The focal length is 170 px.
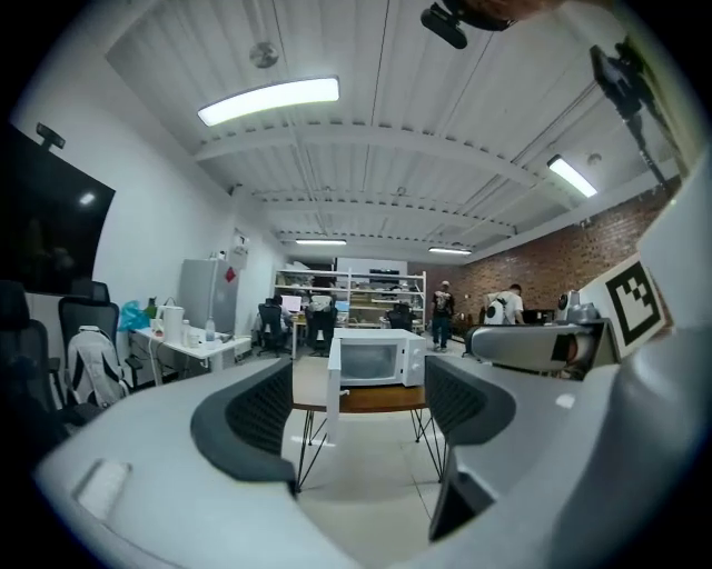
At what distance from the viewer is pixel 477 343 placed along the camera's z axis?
0.176 m

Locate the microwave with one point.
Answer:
[378, 358]
